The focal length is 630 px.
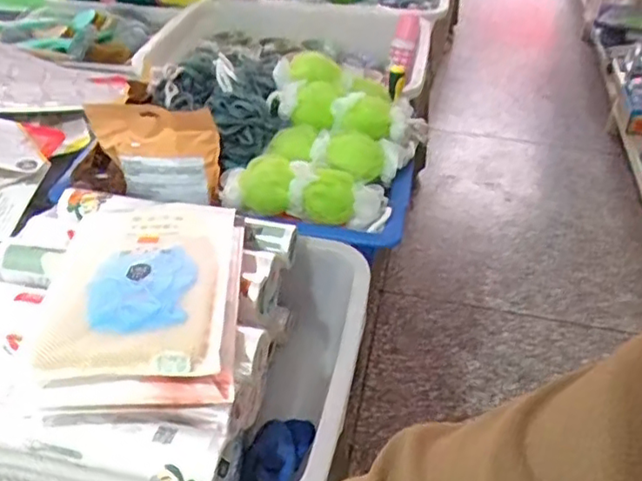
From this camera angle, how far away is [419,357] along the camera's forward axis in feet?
4.673

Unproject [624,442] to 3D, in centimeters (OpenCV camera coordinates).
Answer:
(11.4, 7.6, 23.8)

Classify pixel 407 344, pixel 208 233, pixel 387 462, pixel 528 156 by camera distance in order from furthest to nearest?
1. pixel 528 156
2. pixel 407 344
3. pixel 208 233
4. pixel 387 462

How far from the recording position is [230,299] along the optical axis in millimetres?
602

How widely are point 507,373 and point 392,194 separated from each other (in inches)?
27.55

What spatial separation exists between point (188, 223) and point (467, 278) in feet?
3.707

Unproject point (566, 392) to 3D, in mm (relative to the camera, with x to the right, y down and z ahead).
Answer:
(110, 68, 283)

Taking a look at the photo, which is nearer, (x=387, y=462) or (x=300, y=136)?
(x=387, y=462)

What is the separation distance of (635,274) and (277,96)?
49.04 inches

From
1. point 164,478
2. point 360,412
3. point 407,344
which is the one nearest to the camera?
point 164,478

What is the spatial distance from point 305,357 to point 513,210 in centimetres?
132.8

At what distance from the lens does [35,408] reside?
556mm

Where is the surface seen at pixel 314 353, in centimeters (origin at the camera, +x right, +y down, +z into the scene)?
(-0.9, 14.9, 83.2)

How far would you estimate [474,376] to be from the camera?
4.605 ft

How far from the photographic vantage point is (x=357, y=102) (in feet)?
2.961

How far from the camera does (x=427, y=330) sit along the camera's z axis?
4.915 ft

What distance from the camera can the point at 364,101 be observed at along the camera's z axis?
910 mm

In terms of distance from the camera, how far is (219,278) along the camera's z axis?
60.2cm

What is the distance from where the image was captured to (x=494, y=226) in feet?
6.274

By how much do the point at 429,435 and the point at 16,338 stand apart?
0.436m

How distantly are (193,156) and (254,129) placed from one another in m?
0.121

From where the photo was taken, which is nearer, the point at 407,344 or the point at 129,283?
the point at 129,283

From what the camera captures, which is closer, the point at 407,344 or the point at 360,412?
the point at 360,412
